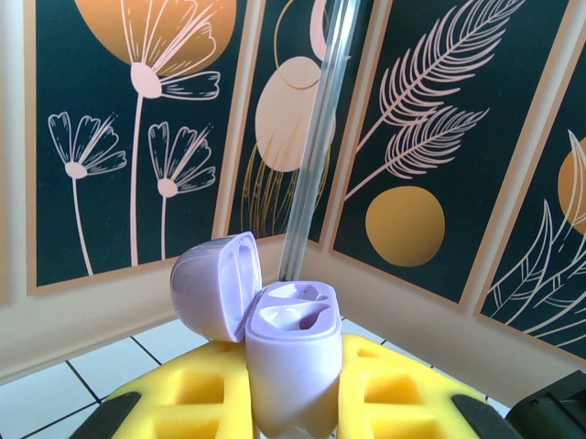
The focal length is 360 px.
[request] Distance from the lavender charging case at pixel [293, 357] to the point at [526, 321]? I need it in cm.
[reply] Roughly 75.4 cm in a straight line.
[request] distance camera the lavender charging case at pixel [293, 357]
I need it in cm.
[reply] Somewhere near 6.7 cm.
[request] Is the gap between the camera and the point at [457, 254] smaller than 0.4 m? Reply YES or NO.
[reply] NO.
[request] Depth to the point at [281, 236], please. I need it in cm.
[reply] Close to 92.1 cm.
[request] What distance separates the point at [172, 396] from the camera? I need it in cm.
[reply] About 6.5 cm.
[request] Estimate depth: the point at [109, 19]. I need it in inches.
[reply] Roughly 18.1 in.
